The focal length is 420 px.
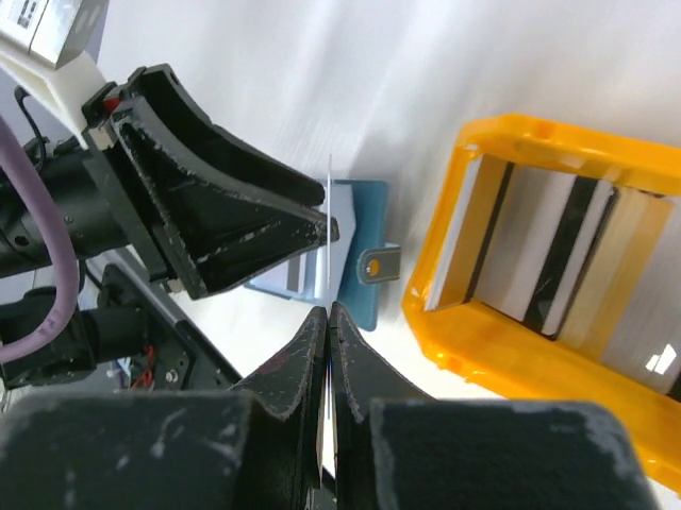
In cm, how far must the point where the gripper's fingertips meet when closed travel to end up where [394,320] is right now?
16.3

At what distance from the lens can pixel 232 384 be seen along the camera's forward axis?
0.414 metres

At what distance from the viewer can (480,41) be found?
259 mm

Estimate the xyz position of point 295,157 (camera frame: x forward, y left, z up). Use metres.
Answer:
(0.351, 0.038, 0.085)

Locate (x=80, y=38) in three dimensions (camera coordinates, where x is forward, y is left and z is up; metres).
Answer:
(0.176, 0.111, 0.094)

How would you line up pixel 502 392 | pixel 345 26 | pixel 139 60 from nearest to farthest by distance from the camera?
pixel 502 392, pixel 345 26, pixel 139 60

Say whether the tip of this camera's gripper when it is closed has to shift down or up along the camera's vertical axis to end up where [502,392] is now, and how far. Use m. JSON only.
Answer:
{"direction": "down", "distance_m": 0.041}

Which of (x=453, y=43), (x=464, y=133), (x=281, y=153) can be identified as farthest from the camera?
(x=281, y=153)

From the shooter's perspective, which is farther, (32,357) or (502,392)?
(32,357)

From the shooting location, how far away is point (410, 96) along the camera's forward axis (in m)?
0.289

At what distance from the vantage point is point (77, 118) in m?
0.178

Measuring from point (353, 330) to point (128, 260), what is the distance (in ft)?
1.570

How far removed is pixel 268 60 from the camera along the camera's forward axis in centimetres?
36.3

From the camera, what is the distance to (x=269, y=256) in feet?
0.764

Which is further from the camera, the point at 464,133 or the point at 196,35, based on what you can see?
the point at 196,35

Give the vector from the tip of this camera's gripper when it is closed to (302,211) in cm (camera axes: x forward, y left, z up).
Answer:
(7.7, 1.7, 4.5)

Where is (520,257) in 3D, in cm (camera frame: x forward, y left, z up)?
(23.8, -10.3, 0.0)

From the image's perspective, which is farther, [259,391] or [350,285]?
[350,285]

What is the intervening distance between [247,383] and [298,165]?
28.9 centimetres

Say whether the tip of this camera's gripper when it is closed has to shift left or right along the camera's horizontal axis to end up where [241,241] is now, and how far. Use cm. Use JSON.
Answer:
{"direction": "left", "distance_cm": 4.9}

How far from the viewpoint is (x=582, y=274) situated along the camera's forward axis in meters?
0.216

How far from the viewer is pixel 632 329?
20.5 centimetres

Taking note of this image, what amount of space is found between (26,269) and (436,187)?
244mm

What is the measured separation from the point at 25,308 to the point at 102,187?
0.288 m

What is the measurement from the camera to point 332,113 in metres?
0.327

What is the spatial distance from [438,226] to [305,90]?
17.7 centimetres

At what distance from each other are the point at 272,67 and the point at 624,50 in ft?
0.852
